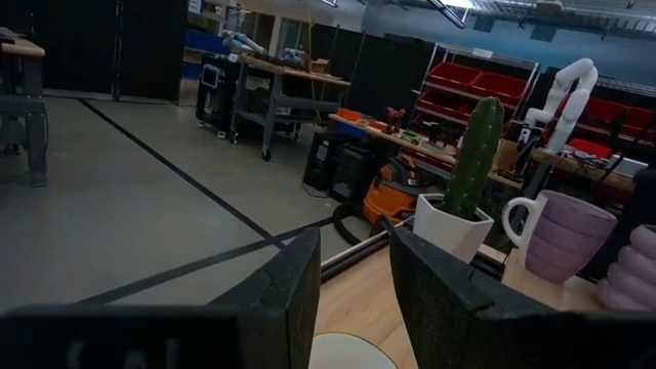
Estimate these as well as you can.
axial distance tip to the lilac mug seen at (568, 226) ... 26.9 centimeters.
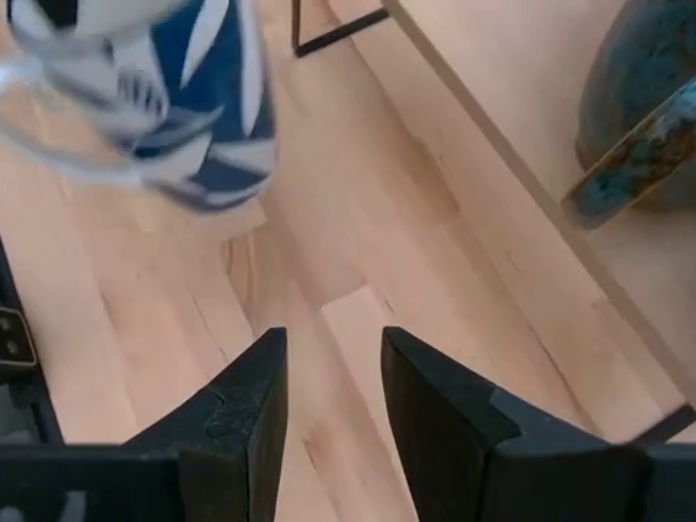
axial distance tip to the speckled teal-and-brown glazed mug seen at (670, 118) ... 2.3 centimeters.
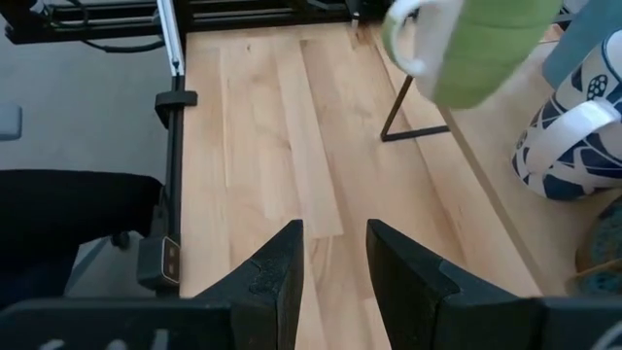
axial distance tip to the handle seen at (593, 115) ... 8.1 centimeters.
